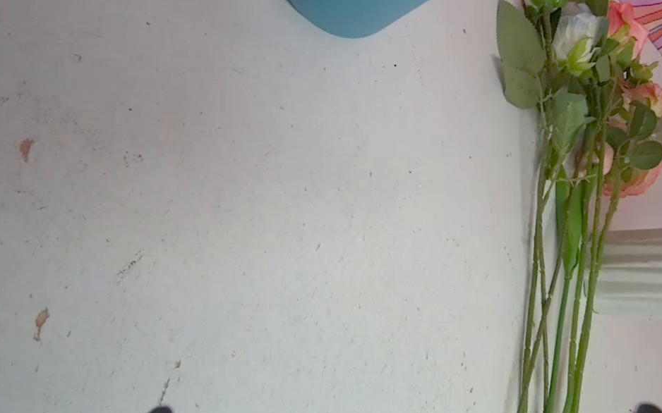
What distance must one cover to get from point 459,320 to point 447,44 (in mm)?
201

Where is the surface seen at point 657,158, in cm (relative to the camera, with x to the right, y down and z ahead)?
(33.0, -4.5, 43.4)

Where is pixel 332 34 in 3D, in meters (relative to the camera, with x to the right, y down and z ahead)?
(0.002, -0.101, 0.293)

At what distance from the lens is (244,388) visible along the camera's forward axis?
9.77 inches

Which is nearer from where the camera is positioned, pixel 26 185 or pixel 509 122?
pixel 26 185

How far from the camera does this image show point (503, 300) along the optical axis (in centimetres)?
37.7

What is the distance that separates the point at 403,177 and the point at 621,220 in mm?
365

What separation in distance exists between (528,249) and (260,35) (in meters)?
0.288

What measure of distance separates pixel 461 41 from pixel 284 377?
27.7 cm

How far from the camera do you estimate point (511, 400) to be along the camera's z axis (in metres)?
0.371

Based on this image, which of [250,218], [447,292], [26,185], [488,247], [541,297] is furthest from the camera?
[541,297]

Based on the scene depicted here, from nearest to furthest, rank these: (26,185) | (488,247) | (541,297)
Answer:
1. (26,185)
2. (488,247)
3. (541,297)

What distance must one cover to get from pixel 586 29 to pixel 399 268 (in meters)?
0.299

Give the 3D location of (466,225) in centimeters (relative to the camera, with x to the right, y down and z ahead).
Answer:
(10.6, 1.3, 35.8)

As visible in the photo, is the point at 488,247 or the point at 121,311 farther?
the point at 488,247

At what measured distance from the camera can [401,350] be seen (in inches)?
12.16

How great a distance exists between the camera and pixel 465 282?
1.151 ft

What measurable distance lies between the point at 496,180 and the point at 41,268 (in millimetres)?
315

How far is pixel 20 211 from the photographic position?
0.666 ft

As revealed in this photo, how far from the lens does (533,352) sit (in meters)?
0.383

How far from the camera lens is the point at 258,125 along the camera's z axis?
0.263m

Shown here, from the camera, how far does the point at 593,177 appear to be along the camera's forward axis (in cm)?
44.2

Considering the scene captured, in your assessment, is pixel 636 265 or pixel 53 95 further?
pixel 636 265
